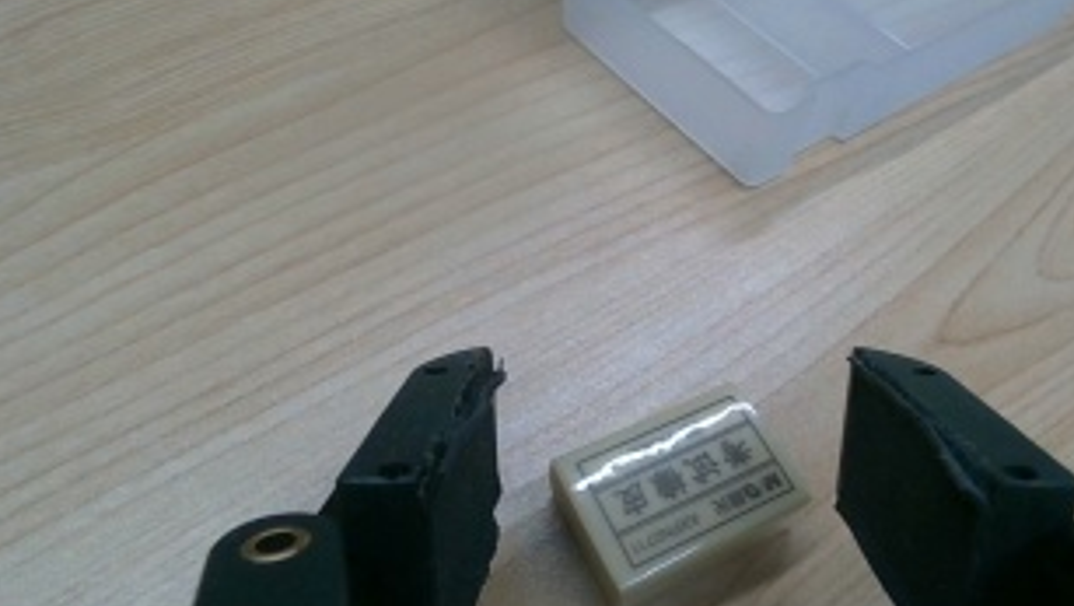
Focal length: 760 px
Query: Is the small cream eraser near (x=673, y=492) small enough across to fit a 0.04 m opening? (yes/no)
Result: yes
